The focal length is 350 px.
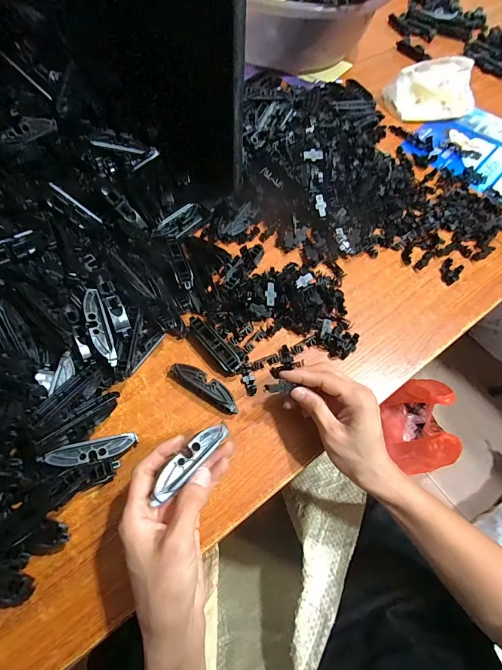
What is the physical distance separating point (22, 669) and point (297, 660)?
219mm

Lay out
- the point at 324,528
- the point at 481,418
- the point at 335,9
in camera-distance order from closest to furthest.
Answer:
the point at 324,528 → the point at 335,9 → the point at 481,418

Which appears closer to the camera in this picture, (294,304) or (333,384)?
(333,384)

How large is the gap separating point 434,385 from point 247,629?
636mm

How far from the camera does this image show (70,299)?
0.353 metres

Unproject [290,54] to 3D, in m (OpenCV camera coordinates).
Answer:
(0.070, -0.497, 0.623)

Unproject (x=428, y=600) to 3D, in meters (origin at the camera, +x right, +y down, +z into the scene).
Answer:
(0.182, 0.272, 0.361)

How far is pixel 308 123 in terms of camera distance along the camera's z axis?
1.608 feet

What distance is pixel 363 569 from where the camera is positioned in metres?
0.370

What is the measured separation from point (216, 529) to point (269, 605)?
0.541ft

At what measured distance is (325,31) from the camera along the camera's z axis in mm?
591

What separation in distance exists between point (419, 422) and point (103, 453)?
0.798 metres

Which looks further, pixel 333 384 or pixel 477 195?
pixel 477 195

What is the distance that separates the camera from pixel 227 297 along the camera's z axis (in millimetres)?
408

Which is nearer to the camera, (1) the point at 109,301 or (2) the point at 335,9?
(1) the point at 109,301

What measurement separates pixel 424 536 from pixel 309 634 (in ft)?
0.445

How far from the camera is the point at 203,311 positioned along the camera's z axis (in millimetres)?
402

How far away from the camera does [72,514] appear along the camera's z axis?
0.312 meters

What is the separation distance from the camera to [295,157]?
0.453 meters

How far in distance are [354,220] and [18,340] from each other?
0.406 m

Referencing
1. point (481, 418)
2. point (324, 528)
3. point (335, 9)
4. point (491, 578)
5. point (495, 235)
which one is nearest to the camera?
point (491, 578)

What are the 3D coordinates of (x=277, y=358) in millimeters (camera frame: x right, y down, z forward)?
(29, 25, 386)

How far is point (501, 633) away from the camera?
29.8 cm
